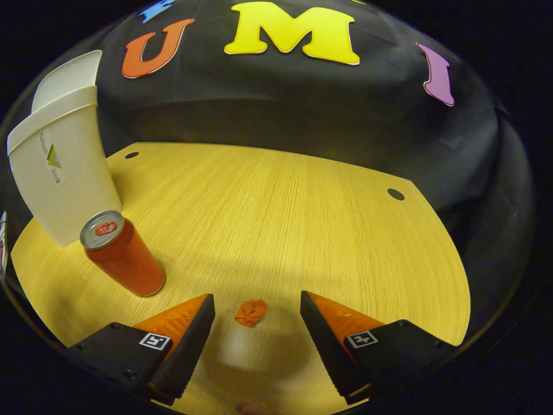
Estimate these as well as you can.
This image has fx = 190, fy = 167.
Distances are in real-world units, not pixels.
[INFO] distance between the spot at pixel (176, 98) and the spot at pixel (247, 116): 249 millimeters.
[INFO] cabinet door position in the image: Not found.
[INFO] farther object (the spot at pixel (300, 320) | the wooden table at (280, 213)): The wooden table at (280, 213).
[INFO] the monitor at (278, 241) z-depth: Not visible.
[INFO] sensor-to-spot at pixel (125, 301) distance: 145 millimeters.
